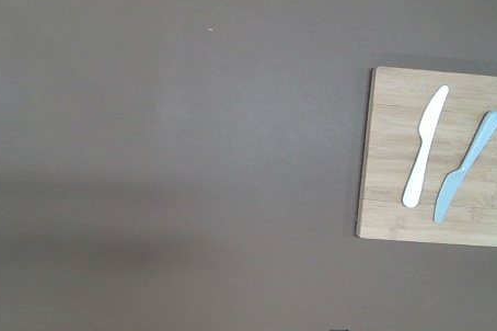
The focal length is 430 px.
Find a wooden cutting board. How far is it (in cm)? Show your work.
Pixel: (489, 214)
Endpoints: (467, 244), (479, 75)
Span in the image = √((479 − 467)² + (244 − 75)²) = 169 px
Physical span ≈ 23.5 cm
Depth = focal length × physical span ÷ span in the image = 430 × 23.5 ÷ 169 = 59.8 cm
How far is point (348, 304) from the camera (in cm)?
61.4
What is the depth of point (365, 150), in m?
0.592
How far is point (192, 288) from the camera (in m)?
0.602
